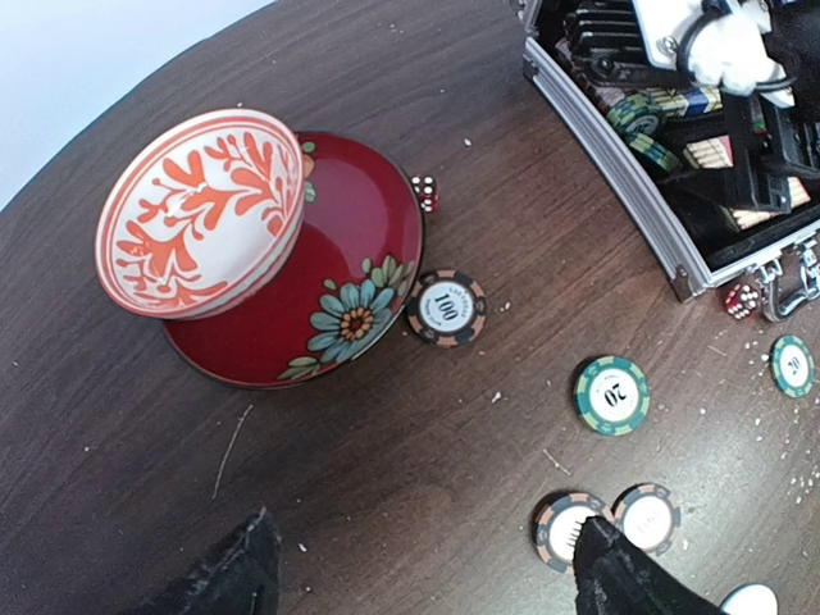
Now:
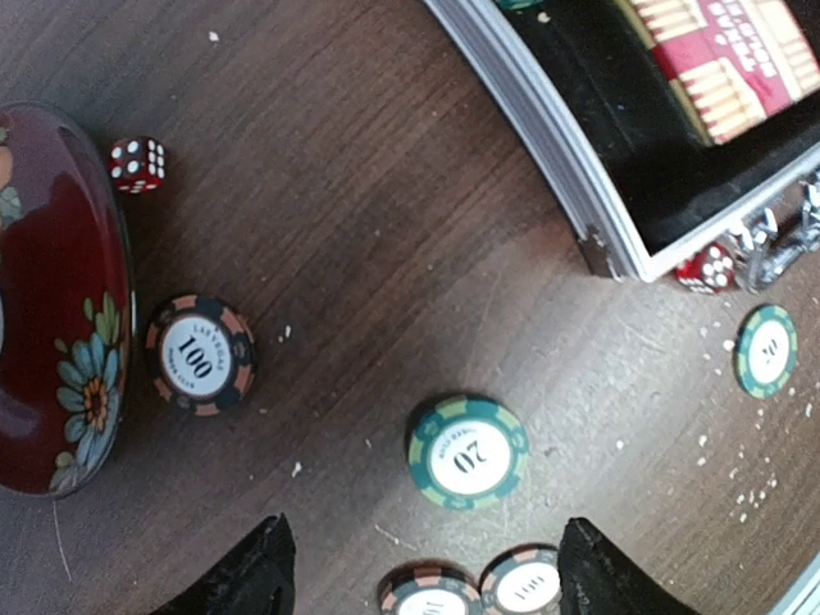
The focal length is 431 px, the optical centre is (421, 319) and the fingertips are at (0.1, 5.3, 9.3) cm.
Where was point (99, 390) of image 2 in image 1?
[362, 314]
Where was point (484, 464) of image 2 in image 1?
[622, 401]
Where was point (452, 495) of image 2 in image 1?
[602, 421]
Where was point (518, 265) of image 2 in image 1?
[638, 290]
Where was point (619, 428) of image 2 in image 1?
[702, 399]
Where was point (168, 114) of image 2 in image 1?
[438, 175]
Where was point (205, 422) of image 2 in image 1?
[438, 354]
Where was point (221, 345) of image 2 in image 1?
[467, 302]
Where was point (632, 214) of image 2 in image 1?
[700, 252]
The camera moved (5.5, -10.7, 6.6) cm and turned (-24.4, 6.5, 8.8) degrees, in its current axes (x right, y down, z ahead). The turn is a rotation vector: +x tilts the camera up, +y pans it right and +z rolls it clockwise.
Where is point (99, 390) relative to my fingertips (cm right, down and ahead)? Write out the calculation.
Same point in image 1: (362, 314)
Lens distortion: large, but it mostly cancels out here
With the camera's turn undone = (362, 314) rotated by (24.4, -6.5, -8.8) degrees = (287, 130)
Parallax in y = 130 - 390 = -260 px
Pixels from centre = 130 - 319 = -189 px
Depth = (focal length * move down - pixels from centre * move ahead) / parallax = (431 * (-10.7) - (-189) * 6.6) / (-260) = (-4611.7 - (-1247.4)) / (-260) = -3364.3 / (-260) = 12.9 cm
Right of the camera ≈ -12.0 cm
Down from the camera ≈ 2.6 cm
From the fingertips = (right, down, depth) - fingertips = (-12.0, 2.6, 12.9) - (0.1, 5.3, 9.3) = (-12.1, -2.7, 3.6) cm
Would the fingertips close on that exact spot? no
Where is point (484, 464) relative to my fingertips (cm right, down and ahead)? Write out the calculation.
Same point in image 1: (622, 401)
Lens distortion: large, but it mostly cancels out here
With the camera's turn undone = (622, 401) rotated by (24.4, -6.5, -8.8) degrees = (565, 188)
Parallax in y = 188 - 464 = -276 px
Pixels from centre = 188 - 319 = -131 px
Depth = (focal length * move down - pixels from centre * move ahead) / parallax = (431 * (-10.7) - (-131) * 6.6) / (-276) = (-4611.7 - (-864.6)) / (-276) = -3747.1 / (-276) = 13.6 cm
Right of the camera ≈ 2.1 cm
Down from the camera ≈ 4.8 cm
From the fingertips = (right, down, depth) - fingertips = (2.1, 4.8, 13.6) - (0.1, 5.3, 9.3) = (2.0, -0.5, 4.3) cm
Would the fingertips close on that exact spot? no
